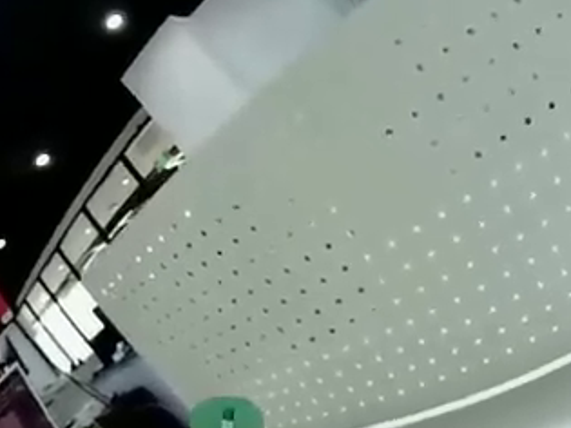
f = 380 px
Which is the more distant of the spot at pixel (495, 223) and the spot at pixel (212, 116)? the spot at pixel (212, 116)
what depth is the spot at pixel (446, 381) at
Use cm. 34.4 centimetres
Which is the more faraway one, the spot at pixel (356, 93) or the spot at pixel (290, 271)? the spot at pixel (290, 271)
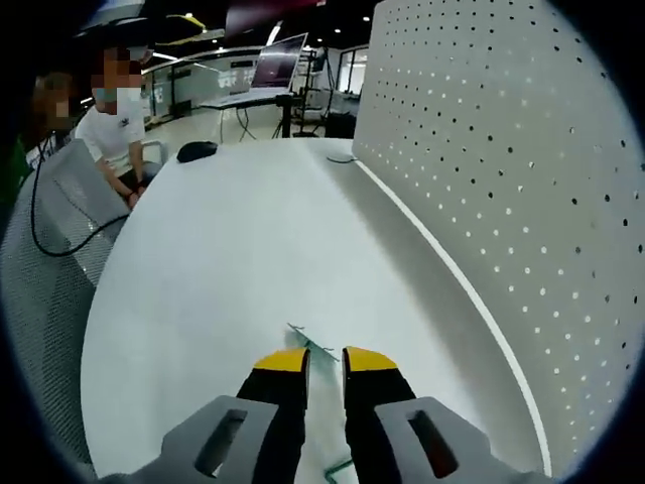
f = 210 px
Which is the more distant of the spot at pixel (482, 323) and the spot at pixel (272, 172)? the spot at pixel (272, 172)
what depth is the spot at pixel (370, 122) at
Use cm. 33.4 centimetres
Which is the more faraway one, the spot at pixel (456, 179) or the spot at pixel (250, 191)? the spot at pixel (250, 191)
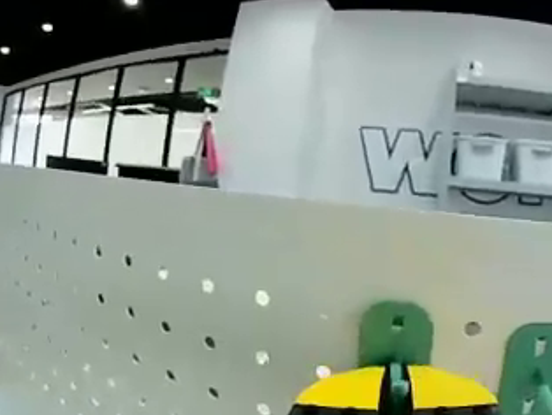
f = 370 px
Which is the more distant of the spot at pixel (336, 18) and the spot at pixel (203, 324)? the spot at pixel (336, 18)
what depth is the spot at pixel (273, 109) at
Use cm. 251.7 centimetres
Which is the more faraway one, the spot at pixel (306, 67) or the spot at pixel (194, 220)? the spot at pixel (306, 67)
